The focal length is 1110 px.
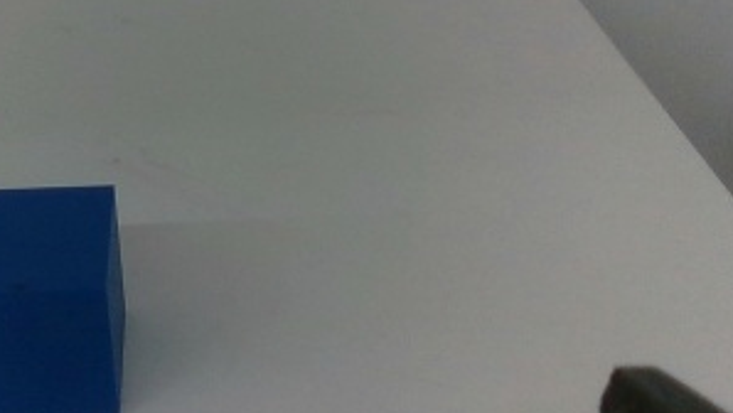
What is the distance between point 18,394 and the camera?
0.308 metres

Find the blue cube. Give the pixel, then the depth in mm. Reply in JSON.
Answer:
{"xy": [20, 310], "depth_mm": 289}

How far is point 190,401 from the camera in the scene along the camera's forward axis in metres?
0.329

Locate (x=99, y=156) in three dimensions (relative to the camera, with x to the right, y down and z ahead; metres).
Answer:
(-0.107, -0.020, 0.437)

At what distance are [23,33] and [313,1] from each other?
14.9 cm

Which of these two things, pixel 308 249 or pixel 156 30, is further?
pixel 156 30

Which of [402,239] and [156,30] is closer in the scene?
[402,239]

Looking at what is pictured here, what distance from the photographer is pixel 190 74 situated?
49.8 cm

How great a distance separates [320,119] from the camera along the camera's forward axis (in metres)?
0.471

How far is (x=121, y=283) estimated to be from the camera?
13.57 inches

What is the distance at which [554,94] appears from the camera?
0.497m

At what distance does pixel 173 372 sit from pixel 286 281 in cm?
5.7

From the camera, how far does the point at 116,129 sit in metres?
0.455

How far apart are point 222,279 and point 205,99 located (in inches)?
5.01

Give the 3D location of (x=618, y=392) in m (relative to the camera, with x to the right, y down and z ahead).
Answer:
(0.025, 0.019, 0.119)

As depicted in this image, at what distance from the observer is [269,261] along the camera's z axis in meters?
0.387

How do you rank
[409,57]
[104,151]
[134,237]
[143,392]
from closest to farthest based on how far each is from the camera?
[143,392], [134,237], [104,151], [409,57]

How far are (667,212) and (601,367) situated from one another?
0.094m
